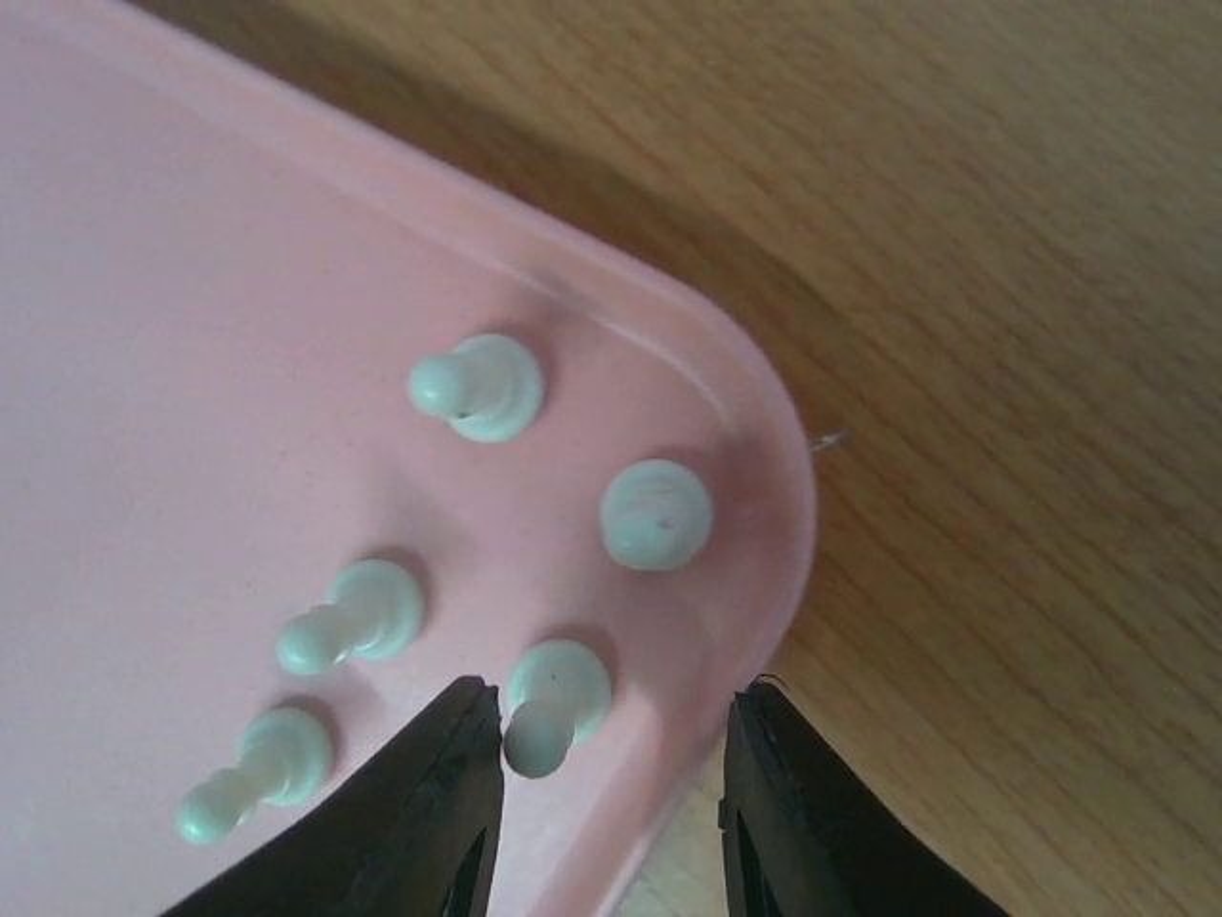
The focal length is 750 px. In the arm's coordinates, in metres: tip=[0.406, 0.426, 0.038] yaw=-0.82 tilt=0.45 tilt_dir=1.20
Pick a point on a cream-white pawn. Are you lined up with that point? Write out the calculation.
Cream-white pawn: at (558, 692)
Spot straight below the gripper: (644, 679)
Error right in the image: about -0.011 m
Error up in the image: about -0.002 m
Image right, in the arm's axes = (cos(yaw), sin(yaw)) = (cos(-0.82), sin(-0.82)) = (0.682, -0.731)
Image up, in the arm's axes = (-sin(yaw), cos(yaw)) = (0.731, 0.682)
Move = error right * image right + error up * image up = -0.011 * (0.682, -0.731) + (-0.002) * (0.731, 0.682) = (-0.009, 0.007) m
New position = tip + move = (0.406, 0.426) + (-0.009, 0.007) = (0.397, 0.433) m
Length of the move = sqrt((-0.009)^2 + 0.007^2) = 0.011 m
Lined up (within 0.02 m)? 0.011 < 0.02, so yes
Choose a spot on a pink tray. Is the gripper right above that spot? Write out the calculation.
Pink tray: at (235, 266)
Spot straight below the gripper: (644, 679)
Error right in the image: about -0.068 m
Error up in the image: about 0.063 m
Image right, in the arm's axes = (cos(yaw), sin(yaw)) = (cos(-0.82), sin(-0.82)) = (0.682, -0.731)
Image up, in the arm's axes = (-sin(yaw), cos(yaw)) = (0.731, 0.682)
Move = error right * image right + error up * image up = -0.068 * (0.682, -0.731) + 0.063 * (0.731, 0.682) = (0.000, 0.093) m
New position = tip + move = (0.406, 0.426) + (0.000, 0.093) = (0.406, 0.519) m
Length of the move = sqrt(0.000^2 + 0.093^2) = 0.093 m
Lined up (within 0.02 m)? 0.093 >= 0.02, so no
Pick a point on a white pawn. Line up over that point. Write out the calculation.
White pawn: at (281, 768)
Spot straight below the gripper: (644, 679)
Error right in the image: about -0.058 m
Error up in the image: about -0.018 m
Image right, in the arm's axes = (cos(yaw), sin(yaw)) = (cos(-0.82), sin(-0.82)) = (0.682, -0.731)
Image up, in the arm's axes = (-sin(yaw), cos(yaw)) = (0.731, 0.682)
Move = error right * image right + error up * image up = -0.058 * (0.682, -0.731) + (-0.018) * (0.731, 0.682) = (-0.053, 0.030) m
New position = tip + move = (0.406, 0.426) + (-0.053, 0.030) = (0.353, 0.456) m
Length of the move = sqrt((-0.053)^2 + 0.030^2) = 0.061 m
Lined up before moving (within 0.02 m)? 0.061 >= 0.02, so no
